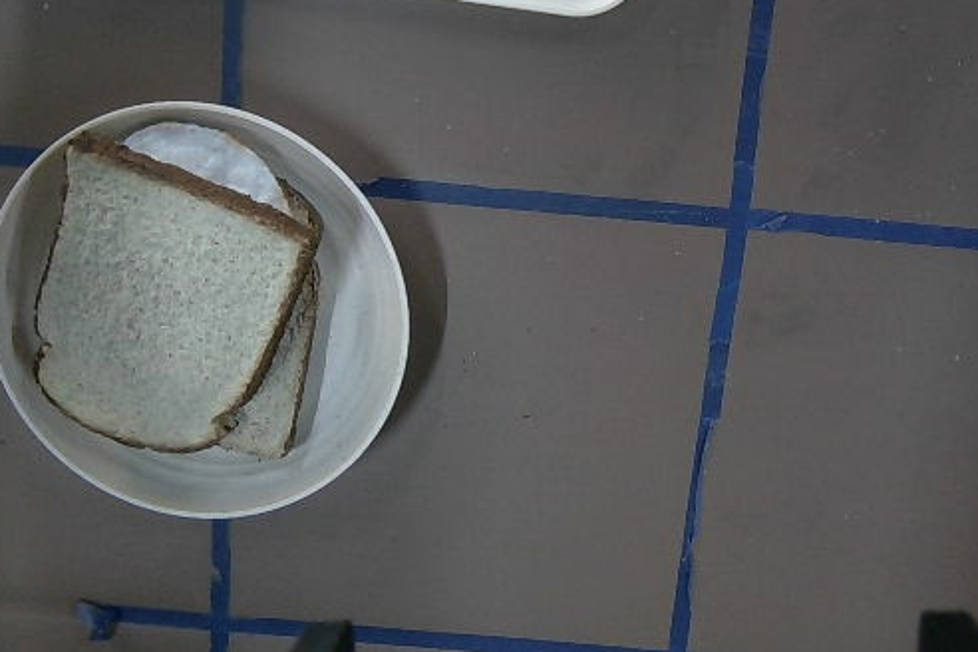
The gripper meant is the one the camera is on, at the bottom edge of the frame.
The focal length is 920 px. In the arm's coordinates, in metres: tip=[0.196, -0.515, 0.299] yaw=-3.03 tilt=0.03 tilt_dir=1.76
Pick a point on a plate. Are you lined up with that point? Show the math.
Plate: pixel (362, 328)
Going straight down, the gripper lands at: (586, 336)
Gap right in the picture ≈ -0.108 m
Gap up in the picture ≈ 0.007 m
Picture right, in the arm's axes = (cos(yaw), sin(yaw)) = (cos(-3.03), sin(-3.03)) = (-0.994, -0.111)
Picture up, in the arm's axes = (-sin(yaw), cos(yaw)) = (0.111, -0.994)
Move = gap right * picture right + gap up * picture up = -0.108 * (-0.994, -0.111) + 0.007 * (0.111, -0.994) = (0.108, 0.005) m
Target = tip + move = (0.196, -0.515) + (0.108, 0.005) = (0.304, -0.510) m
Length of the move = sqrt(0.108^2 + 0.005^2) = 0.108 m
Lined up (within 0.02 m)? 0.108 >= 0.02, so no
